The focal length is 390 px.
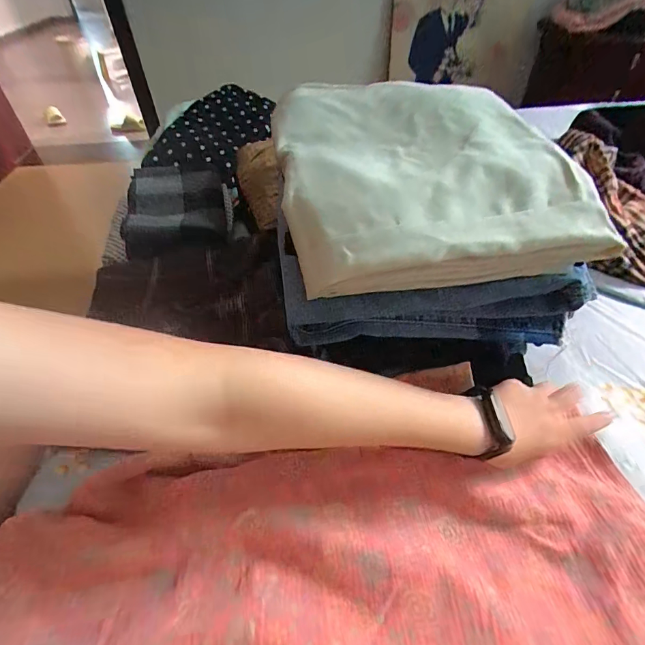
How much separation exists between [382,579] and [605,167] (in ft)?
2.075

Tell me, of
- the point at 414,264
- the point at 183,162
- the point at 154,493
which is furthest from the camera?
the point at 183,162

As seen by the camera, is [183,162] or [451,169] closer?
[451,169]

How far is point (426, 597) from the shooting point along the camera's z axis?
0.969 feet

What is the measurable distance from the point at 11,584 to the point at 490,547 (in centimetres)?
39.0

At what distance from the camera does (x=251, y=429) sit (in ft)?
0.746

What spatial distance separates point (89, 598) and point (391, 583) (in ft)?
0.782

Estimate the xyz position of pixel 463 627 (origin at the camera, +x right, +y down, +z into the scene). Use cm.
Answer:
(10.4, 22.4, 28.4)

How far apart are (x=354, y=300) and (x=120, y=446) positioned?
184 millimetres

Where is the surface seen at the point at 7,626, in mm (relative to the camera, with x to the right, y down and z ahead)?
(-239, 231, 293)

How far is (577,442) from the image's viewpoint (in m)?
0.390

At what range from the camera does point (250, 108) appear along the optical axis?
0.825 meters

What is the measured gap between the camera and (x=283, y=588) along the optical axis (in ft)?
0.984

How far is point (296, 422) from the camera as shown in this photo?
0.238m

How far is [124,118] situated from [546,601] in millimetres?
2819

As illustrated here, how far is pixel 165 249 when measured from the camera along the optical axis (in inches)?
21.86

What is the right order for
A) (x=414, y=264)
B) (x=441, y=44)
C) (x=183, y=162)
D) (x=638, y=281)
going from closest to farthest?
1. (x=414, y=264)
2. (x=638, y=281)
3. (x=183, y=162)
4. (x=441, y=44)

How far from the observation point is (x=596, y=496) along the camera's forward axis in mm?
345

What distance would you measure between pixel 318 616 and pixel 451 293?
0.867ft

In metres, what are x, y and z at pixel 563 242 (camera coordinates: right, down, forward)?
(0.167, -0.055, 0.267)

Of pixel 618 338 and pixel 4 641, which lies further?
pixel 618 338

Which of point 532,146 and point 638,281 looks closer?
point 532,146

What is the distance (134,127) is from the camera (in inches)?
87.19
